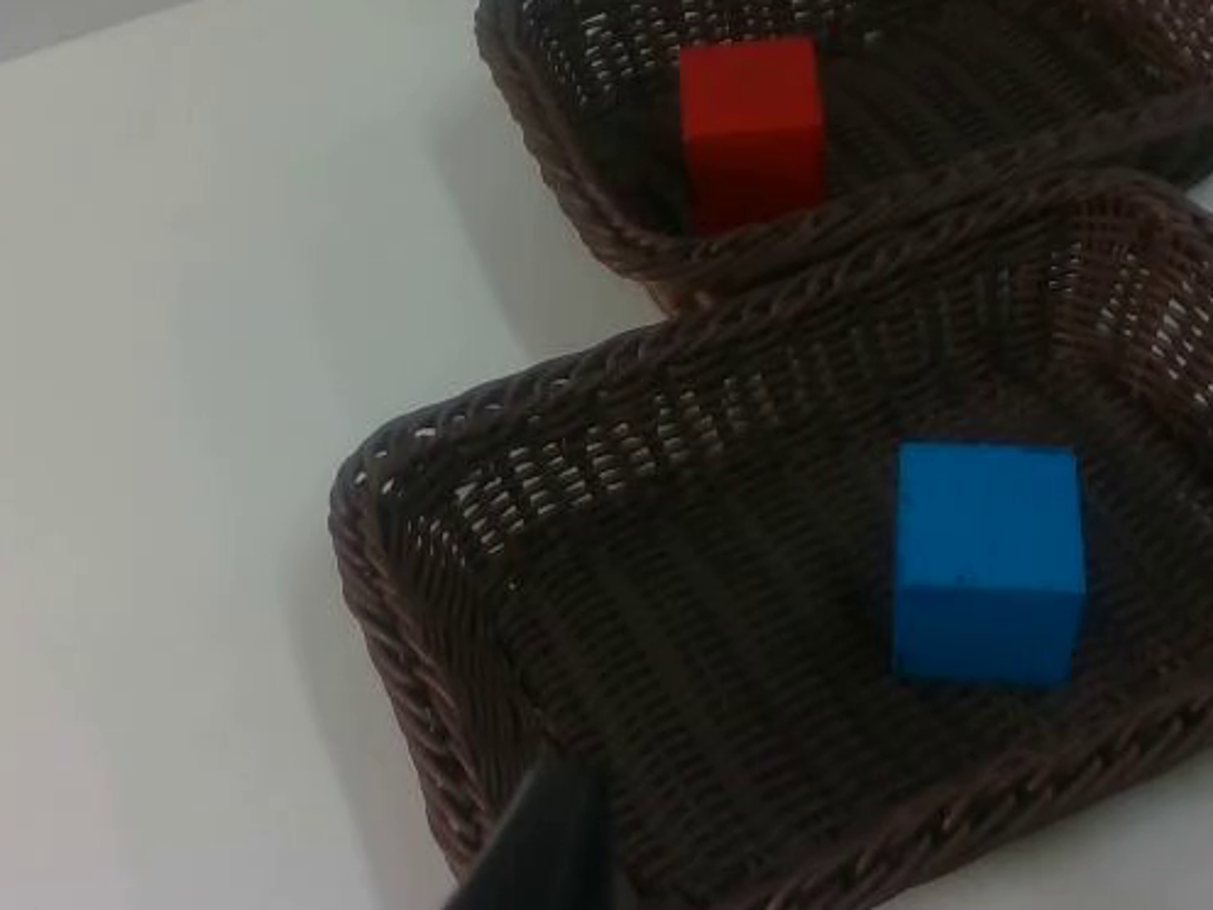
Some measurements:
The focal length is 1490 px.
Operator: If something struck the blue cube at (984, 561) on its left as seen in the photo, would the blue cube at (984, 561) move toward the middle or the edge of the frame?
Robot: the edge
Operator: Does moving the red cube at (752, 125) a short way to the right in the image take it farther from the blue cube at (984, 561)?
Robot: no
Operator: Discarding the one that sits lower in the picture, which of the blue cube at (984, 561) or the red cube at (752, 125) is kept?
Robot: the red cube
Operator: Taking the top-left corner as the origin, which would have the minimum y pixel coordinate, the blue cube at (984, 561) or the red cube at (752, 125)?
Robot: the red cube
